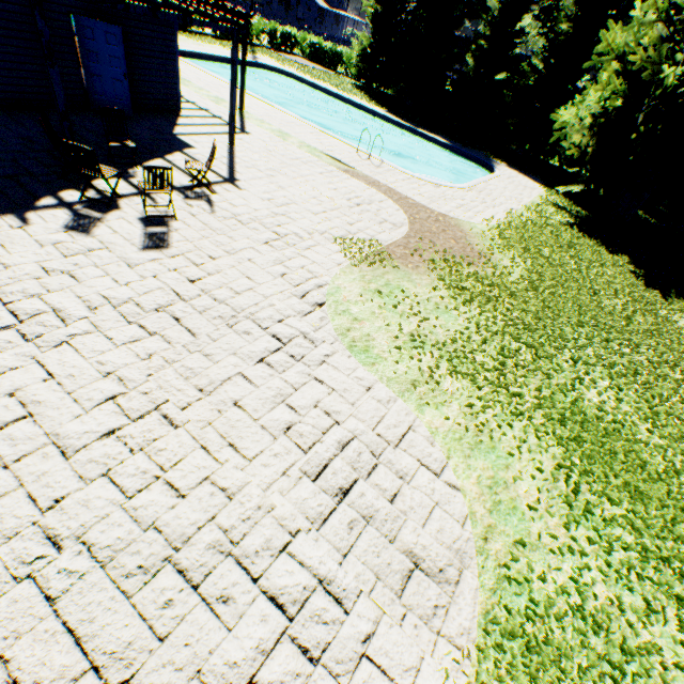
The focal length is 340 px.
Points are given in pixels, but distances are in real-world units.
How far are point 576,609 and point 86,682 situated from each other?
4747mm

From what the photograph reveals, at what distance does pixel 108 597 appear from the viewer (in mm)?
2930

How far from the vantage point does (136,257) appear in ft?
20.4

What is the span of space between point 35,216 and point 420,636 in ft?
28.6

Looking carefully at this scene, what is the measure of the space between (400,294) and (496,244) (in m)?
5.76

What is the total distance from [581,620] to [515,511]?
1.18 m

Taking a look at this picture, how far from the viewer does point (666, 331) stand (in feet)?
32.3

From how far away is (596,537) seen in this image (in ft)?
15.1

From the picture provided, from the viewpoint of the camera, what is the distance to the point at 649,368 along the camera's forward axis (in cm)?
806

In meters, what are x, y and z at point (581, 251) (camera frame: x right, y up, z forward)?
(9.35, 3.52, 13.32)

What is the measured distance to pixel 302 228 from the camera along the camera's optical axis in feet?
28.5

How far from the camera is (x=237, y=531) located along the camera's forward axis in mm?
3533

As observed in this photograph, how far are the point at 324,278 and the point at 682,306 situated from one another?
1290 cm

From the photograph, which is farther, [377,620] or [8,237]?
[8,237]

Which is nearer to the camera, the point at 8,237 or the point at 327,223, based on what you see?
the point at 8,237

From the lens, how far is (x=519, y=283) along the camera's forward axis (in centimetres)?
956

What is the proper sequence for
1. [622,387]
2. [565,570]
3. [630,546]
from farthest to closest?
[622,387] > [630,546] > [565,570]

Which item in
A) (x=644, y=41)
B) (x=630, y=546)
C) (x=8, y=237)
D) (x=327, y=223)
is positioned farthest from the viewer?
(x=644, y=41)

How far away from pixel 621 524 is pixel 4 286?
945 centimetres

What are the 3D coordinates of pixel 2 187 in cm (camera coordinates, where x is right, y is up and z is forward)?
(-658, 300, 663)

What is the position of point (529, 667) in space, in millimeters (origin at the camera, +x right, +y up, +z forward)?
(1834, -3182, 3344)

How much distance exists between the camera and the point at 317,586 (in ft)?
11.1

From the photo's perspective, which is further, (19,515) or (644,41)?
(644,41)
